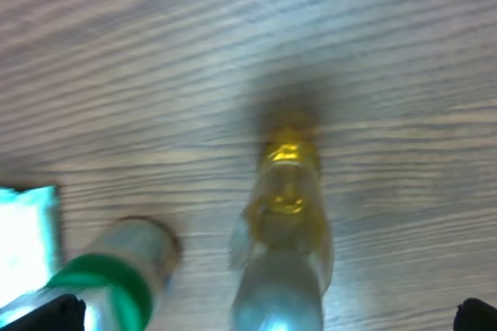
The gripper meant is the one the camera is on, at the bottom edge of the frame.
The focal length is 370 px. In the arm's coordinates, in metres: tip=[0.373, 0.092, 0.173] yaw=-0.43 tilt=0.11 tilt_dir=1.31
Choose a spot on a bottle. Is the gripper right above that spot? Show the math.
Bottle: at (282, 256)
Going straight down, the gripper lands at: (283, 214)
Error right in the picture ≈ -0.001 m
Error up in the picture ≈ -0.006 m
Picture right, in the arm's axes = (cos(yaw), sin(yaw)) = (cos(-0.43), sin(-0.43)) = (0.909, -0.417)
Picture up, in the arm's axes = (-sin(yaw), cos(yaw)) = (0.417, 0.909)
Move = error right × picture right + error up × picture up = -0.001 × (0.909, -0.417) + (-0.006) × (0.417, 0.909) = (-0.003, -0.005) m
Target = tip + move = (0.373, 0.092) + (-0.003, -0.005) = (0.370, 0.087) m
Length of the move = √((-0.003)² + (-0.005)²) = 0.006 m
Lined up (within 0.02 m)? 0.006 < 0.02, so yes
